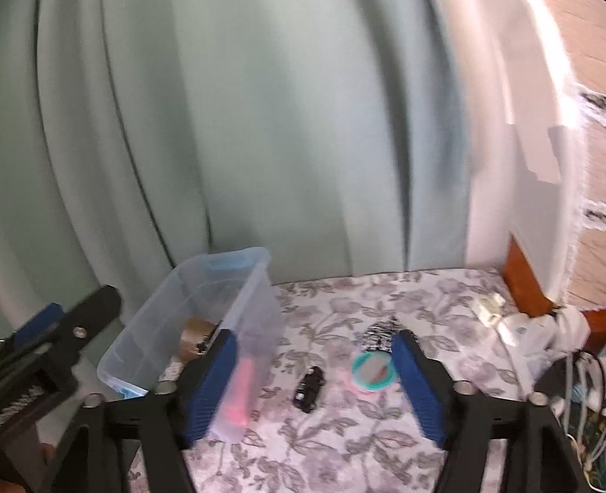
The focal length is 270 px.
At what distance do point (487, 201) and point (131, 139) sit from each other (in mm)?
669

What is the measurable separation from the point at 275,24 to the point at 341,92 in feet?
0.496

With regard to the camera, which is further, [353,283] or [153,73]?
[353,283]

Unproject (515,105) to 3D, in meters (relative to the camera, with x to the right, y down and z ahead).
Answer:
(0.325, -0.224, 0.285)

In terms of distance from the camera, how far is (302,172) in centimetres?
43.9

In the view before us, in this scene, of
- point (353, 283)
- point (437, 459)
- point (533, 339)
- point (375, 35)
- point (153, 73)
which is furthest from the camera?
point (353, 283)

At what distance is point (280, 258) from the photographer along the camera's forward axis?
55.7cm

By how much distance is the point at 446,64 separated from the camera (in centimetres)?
28.7

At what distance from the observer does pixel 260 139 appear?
0.411 meters

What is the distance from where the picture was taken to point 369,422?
11.83 inches

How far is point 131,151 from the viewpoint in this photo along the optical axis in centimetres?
41.4

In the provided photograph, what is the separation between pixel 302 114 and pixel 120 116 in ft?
1.118

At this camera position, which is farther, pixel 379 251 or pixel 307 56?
pixel 379 251

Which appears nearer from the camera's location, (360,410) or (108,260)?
(360,410)

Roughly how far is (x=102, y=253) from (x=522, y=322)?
2.286ft

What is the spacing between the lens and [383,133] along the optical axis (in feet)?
1.198

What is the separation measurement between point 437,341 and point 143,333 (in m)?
0.478

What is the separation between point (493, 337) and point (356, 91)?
427mm

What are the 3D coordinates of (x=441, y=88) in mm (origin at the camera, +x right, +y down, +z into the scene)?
(197, -231, 311)

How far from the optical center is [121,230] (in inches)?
16.80

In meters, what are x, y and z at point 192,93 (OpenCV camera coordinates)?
(-0.179, -0.247, 0.366)

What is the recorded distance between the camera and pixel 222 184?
1.507 feet

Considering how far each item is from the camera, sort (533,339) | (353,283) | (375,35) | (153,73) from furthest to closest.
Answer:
(353,283) > (153,73) > (375,35) > (533,339)
